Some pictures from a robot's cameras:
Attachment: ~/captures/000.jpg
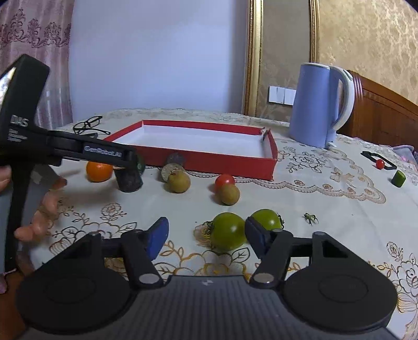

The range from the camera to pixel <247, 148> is 40.5 centimetres.
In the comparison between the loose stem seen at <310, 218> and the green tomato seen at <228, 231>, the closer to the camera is the green tomato.
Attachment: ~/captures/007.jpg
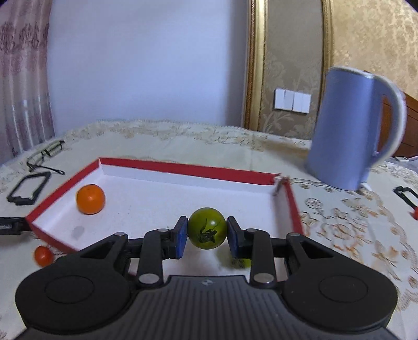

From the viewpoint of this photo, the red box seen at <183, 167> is 29.6 centimetres away.
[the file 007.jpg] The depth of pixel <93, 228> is 20.8 centimetres.
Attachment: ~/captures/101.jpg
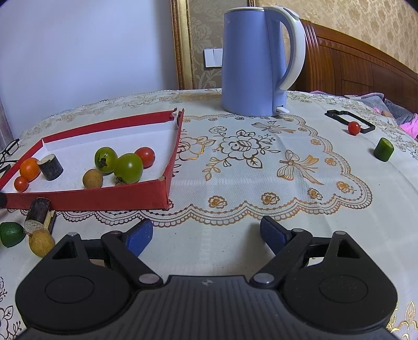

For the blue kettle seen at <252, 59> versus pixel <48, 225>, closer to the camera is pixel <48, 225>.
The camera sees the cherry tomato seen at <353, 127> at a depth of 28.9 centimetres.
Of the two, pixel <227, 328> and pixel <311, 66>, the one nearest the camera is pixel <227, 328>.
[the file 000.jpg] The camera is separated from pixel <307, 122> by 45.9 centimetres.
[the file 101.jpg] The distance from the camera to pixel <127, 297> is 4.5 centimetres.
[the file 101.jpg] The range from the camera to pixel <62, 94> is 79.0 centimetres.
